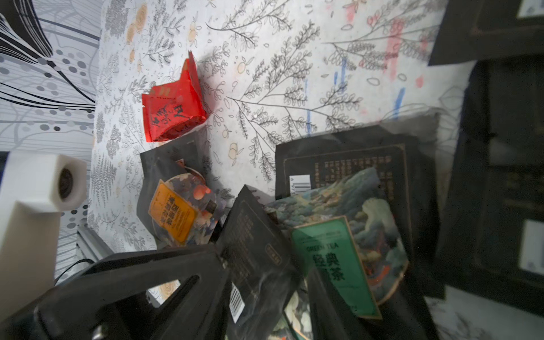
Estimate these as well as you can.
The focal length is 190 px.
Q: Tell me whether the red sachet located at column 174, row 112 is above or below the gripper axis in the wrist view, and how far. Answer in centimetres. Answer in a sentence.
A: Viewed through the wrist-mounted camera, the red sachet located at column 174, row 112 is displaced vertically from the gripper's boresight by 5.3cm up.
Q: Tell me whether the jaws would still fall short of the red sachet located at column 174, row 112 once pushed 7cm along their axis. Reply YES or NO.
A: YES
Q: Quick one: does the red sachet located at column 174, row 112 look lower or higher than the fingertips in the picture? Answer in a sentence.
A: The red sachet located at column 174, row 112 is higher in the picture.
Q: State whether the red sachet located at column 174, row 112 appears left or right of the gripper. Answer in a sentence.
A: To grasp the red sachet located at column 174, row 112, the jaws have to slide left.
